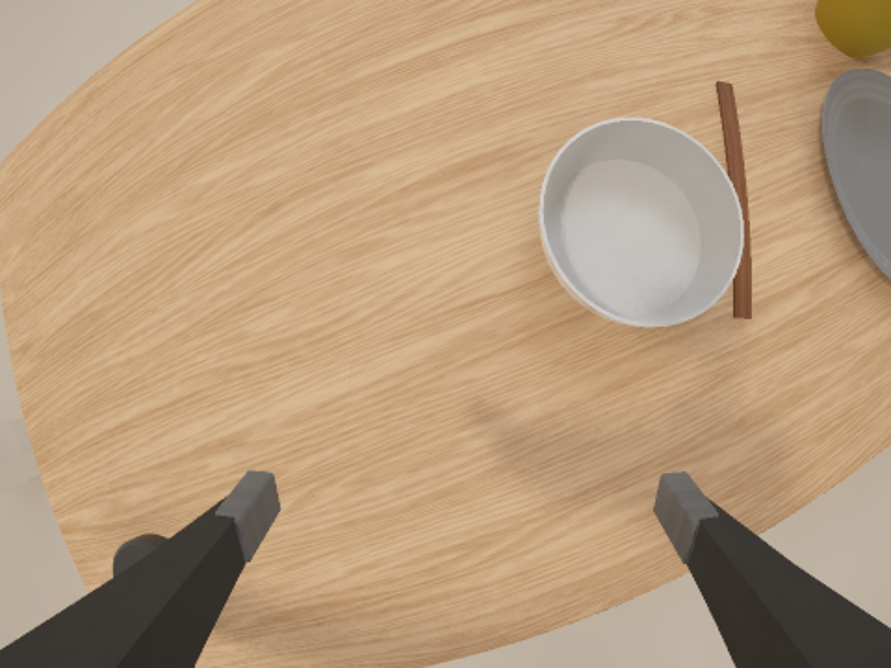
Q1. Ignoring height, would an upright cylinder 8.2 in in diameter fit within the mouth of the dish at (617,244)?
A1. no

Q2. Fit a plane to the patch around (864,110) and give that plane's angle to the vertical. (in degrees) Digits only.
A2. 90

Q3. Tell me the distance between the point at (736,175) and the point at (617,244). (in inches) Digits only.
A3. 3.9

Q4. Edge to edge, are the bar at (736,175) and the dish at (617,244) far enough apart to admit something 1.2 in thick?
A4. no

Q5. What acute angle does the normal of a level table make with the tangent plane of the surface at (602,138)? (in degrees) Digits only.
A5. 7

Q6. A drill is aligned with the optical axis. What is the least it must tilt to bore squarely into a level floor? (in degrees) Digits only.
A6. 6

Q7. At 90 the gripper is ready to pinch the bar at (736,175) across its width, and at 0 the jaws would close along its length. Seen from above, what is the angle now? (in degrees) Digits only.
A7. 87

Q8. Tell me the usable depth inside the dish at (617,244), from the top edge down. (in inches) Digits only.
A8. 1.6

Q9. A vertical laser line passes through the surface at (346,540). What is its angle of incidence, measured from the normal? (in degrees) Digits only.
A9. 0

